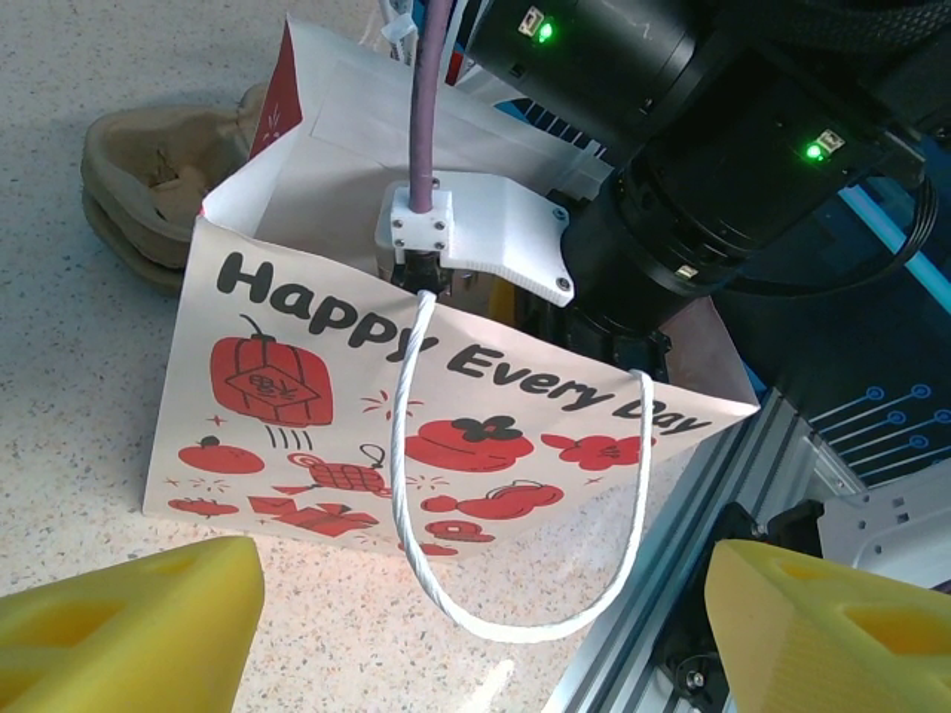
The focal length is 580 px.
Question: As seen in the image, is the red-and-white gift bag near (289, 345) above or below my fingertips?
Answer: above

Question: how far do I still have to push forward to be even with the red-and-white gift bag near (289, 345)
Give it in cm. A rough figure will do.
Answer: 10 cm

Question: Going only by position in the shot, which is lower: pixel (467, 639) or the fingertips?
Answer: pixel (467, 639)

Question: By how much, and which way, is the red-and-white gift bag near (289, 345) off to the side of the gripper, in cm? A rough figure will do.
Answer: left 6 cm

